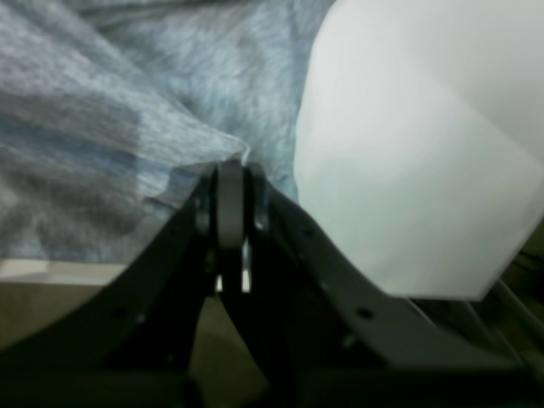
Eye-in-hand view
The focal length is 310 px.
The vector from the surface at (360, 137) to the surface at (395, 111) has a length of 0.028 metres.
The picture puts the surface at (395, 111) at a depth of 0.199 metres.
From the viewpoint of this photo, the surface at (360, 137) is 0.197 metres away.
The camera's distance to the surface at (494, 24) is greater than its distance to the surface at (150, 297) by 0.141 metres.
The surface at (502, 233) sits 0.326 metres from the camera.
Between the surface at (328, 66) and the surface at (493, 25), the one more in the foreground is the surface at (328, 66).
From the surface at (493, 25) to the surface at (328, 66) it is 0.126 metres.
